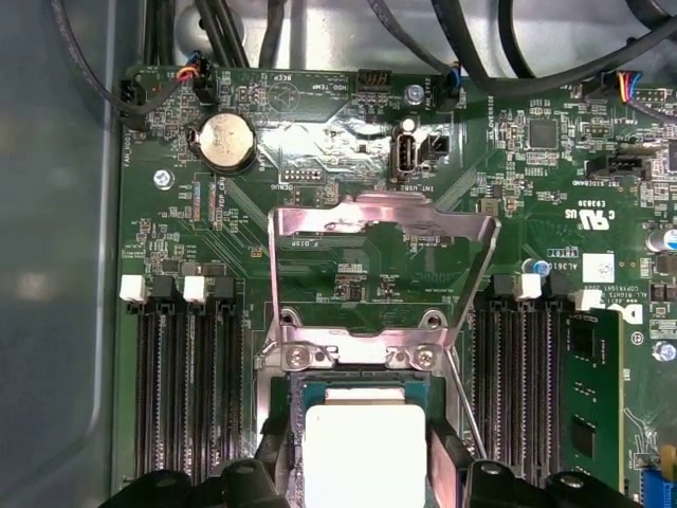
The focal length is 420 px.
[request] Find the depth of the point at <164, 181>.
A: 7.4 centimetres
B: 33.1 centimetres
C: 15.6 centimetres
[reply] C
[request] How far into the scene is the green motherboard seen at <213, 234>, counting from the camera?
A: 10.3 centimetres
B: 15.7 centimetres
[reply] B
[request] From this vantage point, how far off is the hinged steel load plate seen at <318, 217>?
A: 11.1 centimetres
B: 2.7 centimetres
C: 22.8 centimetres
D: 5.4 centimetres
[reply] A
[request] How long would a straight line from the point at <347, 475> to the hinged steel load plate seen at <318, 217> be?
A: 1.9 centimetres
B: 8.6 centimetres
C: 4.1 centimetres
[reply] B
